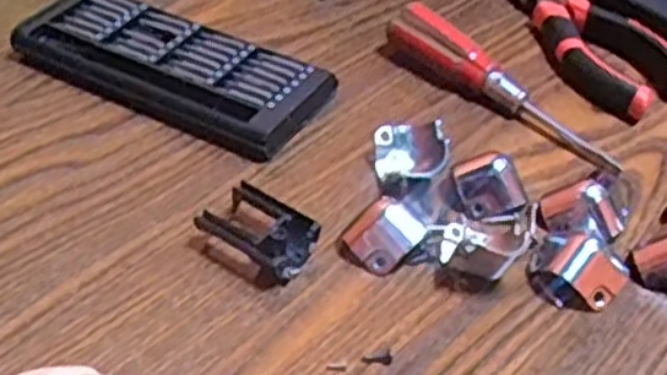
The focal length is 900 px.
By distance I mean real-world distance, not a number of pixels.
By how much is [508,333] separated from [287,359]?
86 millimetres

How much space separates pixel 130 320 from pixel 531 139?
0.687 ft

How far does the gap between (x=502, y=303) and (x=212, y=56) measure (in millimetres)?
194

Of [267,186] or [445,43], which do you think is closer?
[267,186]

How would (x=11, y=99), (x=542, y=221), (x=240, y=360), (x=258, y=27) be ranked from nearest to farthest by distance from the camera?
(x=240, y=360) < (x=542, y=221) < (x=11, y=99) < (x=258, y=27)

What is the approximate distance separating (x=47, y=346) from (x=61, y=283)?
0.029 meters

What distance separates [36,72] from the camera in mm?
453

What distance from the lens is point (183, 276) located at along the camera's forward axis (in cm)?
36.2

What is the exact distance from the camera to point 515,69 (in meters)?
0.484

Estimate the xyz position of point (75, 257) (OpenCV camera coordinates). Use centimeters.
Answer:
(-10.5, 2.9, 36.5)

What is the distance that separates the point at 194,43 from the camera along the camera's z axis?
0.457 metres

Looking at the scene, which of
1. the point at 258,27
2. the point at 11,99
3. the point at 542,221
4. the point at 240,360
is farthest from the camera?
the point at 258,27

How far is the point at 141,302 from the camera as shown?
0.351 metres

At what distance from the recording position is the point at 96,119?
0.432 metres

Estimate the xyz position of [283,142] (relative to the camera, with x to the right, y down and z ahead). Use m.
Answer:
(-0.023, -0.021, 0.417)

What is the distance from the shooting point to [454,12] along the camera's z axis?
52.2 centimetres

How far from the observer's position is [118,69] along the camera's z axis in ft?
1.458

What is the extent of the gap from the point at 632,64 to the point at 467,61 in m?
0.095

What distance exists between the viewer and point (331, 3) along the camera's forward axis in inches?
20.31

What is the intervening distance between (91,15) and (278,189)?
0.495 ft

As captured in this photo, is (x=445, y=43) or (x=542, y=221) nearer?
(x=542, y=221)

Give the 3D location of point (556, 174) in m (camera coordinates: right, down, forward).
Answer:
(0.103, -0.006, 0.415)

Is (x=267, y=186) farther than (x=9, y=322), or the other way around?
(x=267, y=186)
